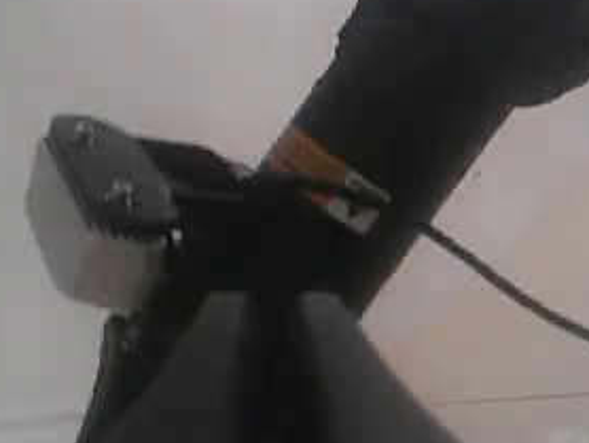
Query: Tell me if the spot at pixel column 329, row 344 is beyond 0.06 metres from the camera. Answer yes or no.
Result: yes
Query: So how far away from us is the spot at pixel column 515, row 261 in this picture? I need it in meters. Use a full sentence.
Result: Looking through the camera, the spot at pixel column 515, row 261 is about 1.478 metres away.
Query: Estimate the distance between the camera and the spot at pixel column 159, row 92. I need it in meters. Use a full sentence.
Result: Relative to the camera, the spot at pixel column 159, row 92 sits at a depth of 0.944 metres.
